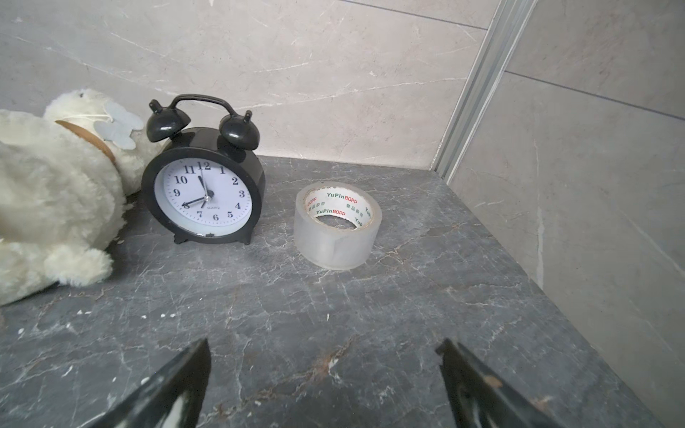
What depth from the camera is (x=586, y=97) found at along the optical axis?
319 mm

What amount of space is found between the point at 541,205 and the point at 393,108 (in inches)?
10.75

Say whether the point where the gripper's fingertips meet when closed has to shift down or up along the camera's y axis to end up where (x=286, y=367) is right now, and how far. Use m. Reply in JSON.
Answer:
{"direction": "down", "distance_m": 0.056}

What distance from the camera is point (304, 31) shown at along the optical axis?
35.6 centimetres

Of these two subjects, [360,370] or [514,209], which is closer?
[360,370]

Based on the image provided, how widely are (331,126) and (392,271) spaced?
279mm

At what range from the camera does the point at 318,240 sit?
238mm

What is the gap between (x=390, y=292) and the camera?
0.24m

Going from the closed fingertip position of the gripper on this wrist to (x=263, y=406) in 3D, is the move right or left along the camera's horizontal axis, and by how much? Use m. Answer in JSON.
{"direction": "left", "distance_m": 0.045}

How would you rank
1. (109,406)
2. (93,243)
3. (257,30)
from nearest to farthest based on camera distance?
1. (109,406)
2. (93,243)
3. (257,30)

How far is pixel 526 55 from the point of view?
0.38 m

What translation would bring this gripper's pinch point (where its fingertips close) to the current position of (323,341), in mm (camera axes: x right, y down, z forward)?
(-6, 46, 101)

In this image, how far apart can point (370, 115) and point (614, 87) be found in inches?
12.13

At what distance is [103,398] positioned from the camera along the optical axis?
0.490 feet

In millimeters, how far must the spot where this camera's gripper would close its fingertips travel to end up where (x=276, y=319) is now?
123

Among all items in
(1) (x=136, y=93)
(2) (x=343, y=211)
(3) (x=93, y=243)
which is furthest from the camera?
(1) (x=136, y=93)

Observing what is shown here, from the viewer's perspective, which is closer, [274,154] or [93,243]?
[93,243]

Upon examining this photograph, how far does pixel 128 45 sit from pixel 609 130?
65.2 centimetres

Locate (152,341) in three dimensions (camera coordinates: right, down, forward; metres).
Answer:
(-0.131, 0.087, 0.177)

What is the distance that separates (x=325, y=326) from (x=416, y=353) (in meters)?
0.08

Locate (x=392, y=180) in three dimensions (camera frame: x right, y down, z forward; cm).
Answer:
(11.2, -5.8, 43.2)

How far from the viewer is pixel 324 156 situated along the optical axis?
1.533ft

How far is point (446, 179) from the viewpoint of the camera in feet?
1.71

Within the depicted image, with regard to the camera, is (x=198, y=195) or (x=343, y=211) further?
(x=343, y=211)

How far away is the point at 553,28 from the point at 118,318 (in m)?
0.61

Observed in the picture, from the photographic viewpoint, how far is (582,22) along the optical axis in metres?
0.32

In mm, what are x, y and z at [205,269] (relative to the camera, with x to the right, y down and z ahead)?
(-119, 49, 230)
